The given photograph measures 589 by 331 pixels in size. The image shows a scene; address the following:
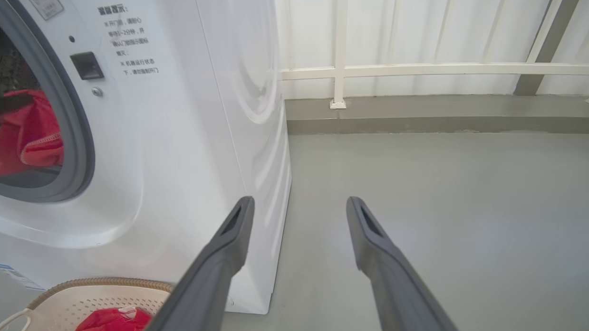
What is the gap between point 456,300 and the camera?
46.1 cm

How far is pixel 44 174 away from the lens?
31.3cm

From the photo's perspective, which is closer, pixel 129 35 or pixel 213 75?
pixel 129 35

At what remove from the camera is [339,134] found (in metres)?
1.138

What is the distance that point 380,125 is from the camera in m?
1.097

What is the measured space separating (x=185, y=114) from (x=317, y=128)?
37.87 inches

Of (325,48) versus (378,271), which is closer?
(378,271)

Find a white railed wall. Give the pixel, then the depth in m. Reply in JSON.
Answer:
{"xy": [416, 66], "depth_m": 1.079}

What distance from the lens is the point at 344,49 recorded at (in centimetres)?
105.5

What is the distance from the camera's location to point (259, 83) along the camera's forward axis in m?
0.413

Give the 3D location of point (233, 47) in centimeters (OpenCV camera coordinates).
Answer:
(-7.4, -14.1, 28.9)

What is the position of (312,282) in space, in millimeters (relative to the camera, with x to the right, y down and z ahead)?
(40, 272, 520)

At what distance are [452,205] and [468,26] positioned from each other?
0.818 m

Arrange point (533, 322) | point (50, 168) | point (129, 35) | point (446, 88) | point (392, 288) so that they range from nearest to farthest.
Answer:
point (392, 288) < point (129, 35) < point (50, 168) < point (533, 322) < point (446, 88)

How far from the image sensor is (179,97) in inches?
7.79

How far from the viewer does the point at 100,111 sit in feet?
0.771

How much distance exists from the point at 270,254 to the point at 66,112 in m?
0.383

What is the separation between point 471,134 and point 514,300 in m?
0.796

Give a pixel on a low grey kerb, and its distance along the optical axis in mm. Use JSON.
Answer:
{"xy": [440, 118], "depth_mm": 1049}
